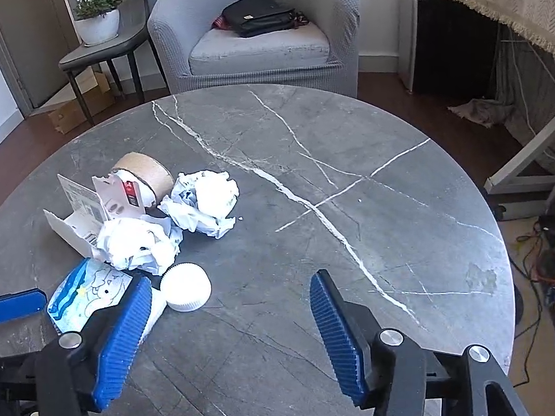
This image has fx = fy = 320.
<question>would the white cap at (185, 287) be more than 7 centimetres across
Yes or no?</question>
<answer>No</answer>
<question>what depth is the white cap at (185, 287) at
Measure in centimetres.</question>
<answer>Close to 18.7 centimetres.</answer>
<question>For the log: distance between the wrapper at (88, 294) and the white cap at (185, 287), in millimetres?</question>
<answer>Around 67 millimetres, point to point.</answer>
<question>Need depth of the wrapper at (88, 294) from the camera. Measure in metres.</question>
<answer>Looks like 0.189 metres.</answer>
